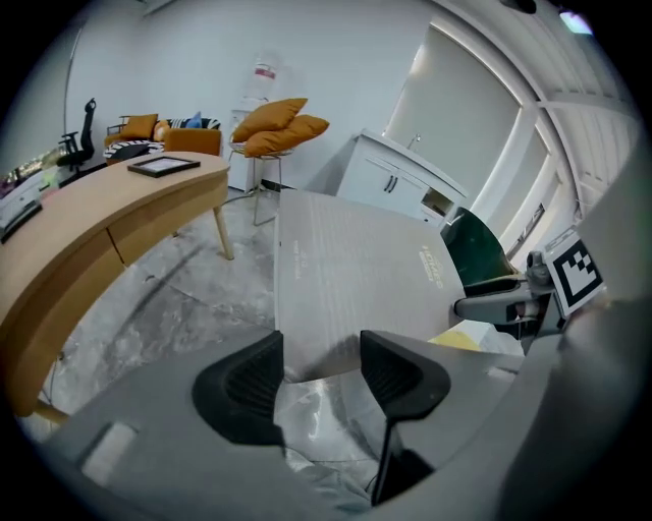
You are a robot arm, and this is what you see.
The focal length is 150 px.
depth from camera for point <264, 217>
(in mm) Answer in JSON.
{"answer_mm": 1073}

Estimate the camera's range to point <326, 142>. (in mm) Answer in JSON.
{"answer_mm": 1211}

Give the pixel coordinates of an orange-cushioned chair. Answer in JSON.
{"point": [270, 126]}

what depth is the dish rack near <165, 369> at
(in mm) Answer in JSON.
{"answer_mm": null}

